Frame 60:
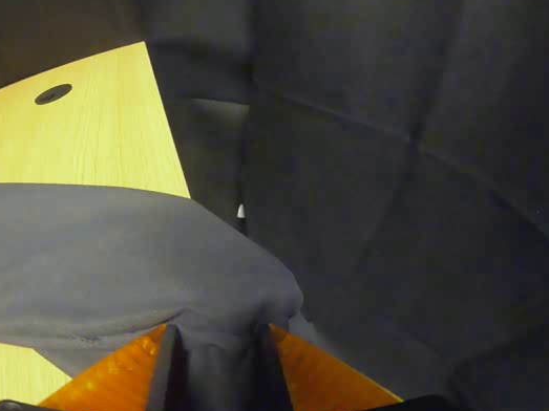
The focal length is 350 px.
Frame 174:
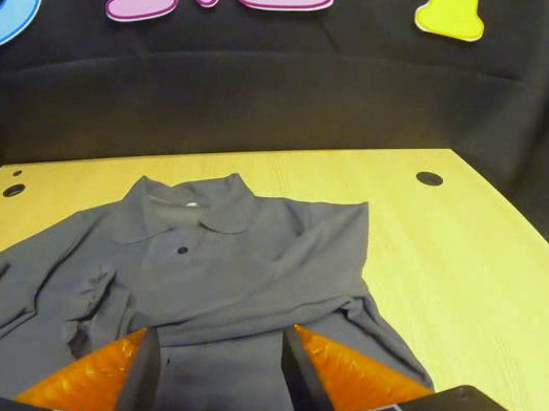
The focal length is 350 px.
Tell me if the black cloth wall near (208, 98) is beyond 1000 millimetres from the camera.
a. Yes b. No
b.
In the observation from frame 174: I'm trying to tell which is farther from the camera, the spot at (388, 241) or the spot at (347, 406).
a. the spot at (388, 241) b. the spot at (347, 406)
a.
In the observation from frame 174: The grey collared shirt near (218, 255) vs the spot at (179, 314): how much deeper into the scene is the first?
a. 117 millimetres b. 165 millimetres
a.
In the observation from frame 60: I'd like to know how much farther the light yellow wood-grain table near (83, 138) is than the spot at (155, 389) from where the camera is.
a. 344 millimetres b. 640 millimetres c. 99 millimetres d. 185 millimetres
d.
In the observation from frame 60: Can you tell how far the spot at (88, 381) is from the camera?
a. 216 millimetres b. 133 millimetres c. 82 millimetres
c.
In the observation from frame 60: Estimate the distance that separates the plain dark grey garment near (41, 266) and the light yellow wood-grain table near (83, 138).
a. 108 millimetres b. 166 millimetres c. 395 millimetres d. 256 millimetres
b.
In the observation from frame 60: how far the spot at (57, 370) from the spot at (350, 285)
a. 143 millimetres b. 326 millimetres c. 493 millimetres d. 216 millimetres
c.
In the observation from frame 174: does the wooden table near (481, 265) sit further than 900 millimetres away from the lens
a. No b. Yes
a.
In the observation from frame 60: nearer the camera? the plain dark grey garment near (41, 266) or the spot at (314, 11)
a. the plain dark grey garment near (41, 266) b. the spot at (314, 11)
a.
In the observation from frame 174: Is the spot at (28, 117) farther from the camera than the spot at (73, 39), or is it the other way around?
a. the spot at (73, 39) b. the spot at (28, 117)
b.
